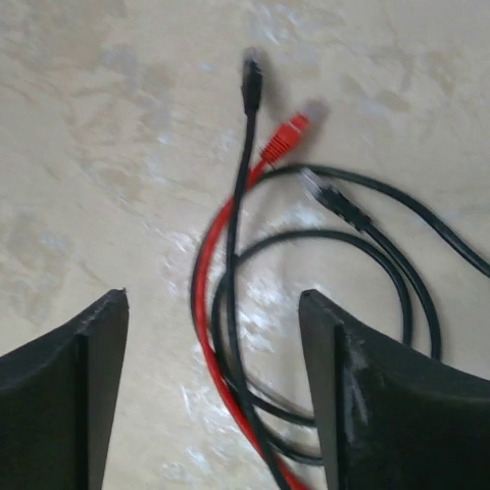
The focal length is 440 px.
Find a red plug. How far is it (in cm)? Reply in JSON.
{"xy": [287, 138], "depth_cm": 25.0}
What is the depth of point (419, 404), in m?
0.06
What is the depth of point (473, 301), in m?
0.22
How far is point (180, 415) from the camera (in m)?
0.30
